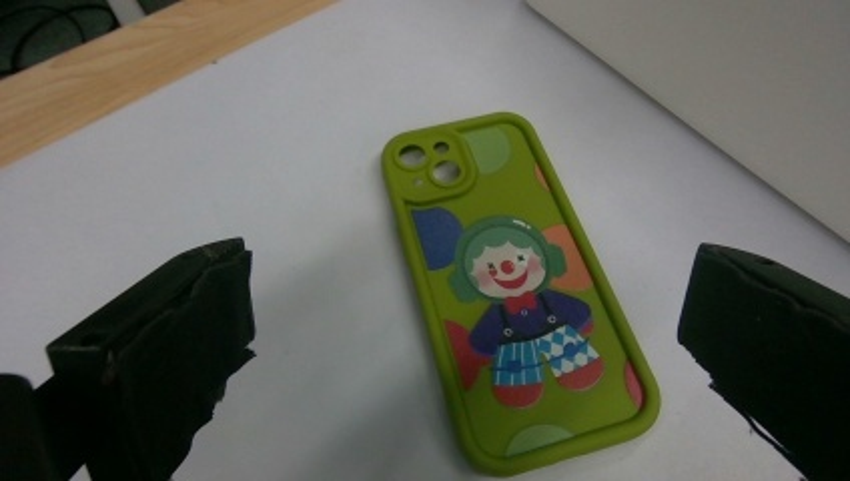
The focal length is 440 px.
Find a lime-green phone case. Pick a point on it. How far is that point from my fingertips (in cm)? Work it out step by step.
Where the fingertips would meet: pixel (462, 270), depth ≈ 11.4 cm
Lime-green phone case: pixel (550, 389), depth ≈ 15.9 cm
Forward = object depth - fingertip depth = 15.9 - 11.4 = 4.5 cm
Right of the fingertips ≈ 3.6 cm
Down from the fingertips ≈ 4.7 cm
Straight-line distance = √(forward² + right² + down²) = √(4.5² + 3.6² + 4.7²) = 7.4 cm
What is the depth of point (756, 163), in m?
0.199
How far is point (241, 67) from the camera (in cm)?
24.8
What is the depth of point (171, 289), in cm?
7.0
